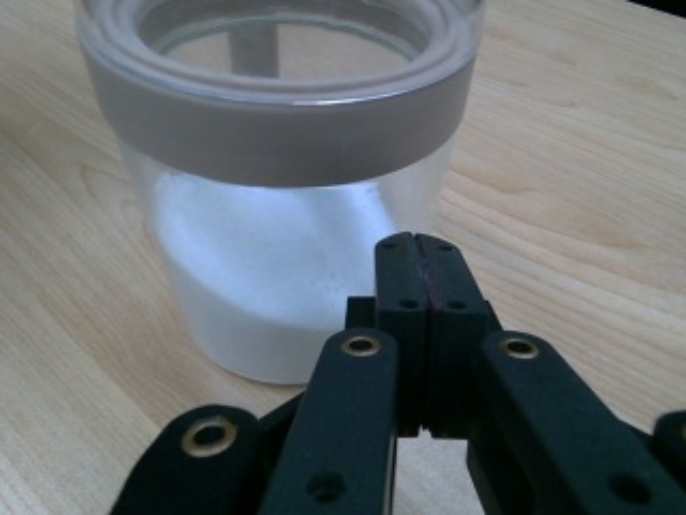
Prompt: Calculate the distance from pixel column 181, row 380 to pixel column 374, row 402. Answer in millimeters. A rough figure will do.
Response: 95 millimetres

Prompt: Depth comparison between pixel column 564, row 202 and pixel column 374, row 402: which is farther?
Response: Pixel column 564, row 202

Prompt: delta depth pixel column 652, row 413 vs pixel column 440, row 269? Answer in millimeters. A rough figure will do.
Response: 44 millimetres

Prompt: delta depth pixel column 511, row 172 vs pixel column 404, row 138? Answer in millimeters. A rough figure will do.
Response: 136 millimetres

